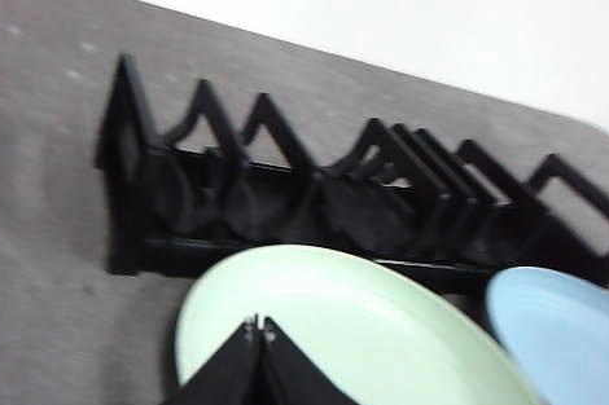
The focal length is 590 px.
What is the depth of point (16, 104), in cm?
42.0
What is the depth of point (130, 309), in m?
0.299
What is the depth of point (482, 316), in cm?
41.5
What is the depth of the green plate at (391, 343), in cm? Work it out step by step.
True size ≈ 19.8 cm
Opposite edges: (186, 297), (533, 391)
Apparent size = sqrt((533 - 186)^2 + (391 - 297)^2) = 360 px
Depth = focal length * true size / apparent size = 590 * 19.8 / 360 = 32.5 cm
